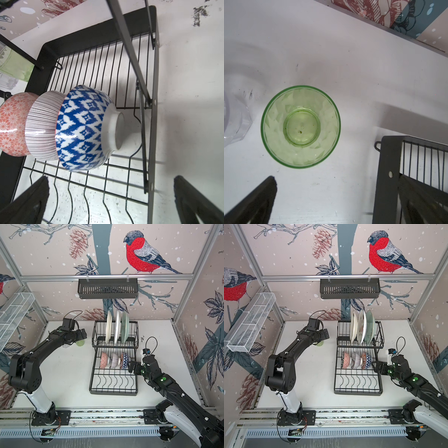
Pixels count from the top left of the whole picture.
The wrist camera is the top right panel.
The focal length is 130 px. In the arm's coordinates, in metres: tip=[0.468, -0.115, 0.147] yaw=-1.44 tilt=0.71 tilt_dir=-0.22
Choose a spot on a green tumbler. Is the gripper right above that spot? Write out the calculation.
Green tumbler: pixel (300, 126)
Going straight down, the gripper lands at: (313, 156)
Offset right in the image ≈ -0.023 m
Offset up in the image ≈ 0.046 m
Image right, in the arm's axes = (cos(yaw), sin(yaw)) = (cos(-1.44), sin(-1.44)) = (0.130, -0.991)
Image up, in the arm's axes = (-sin(yaw), cos(yaw)) = (0.991, 0.130)
Move = offset right × image right + offset up × image up = -0.023 × (0.130, -0.991) + 0.046 × (0.991, 0.130) = (0.043, 0.029) m
Target = tip + move = (0.468, -0.115) + (0.043, 0.029) = (0.511, -0.086) m
Distance to move = √(0.043² + 0.029²) = 0.052 m
Lined up (within 0.02 m)? 0.052 ≥ 0.02, so no
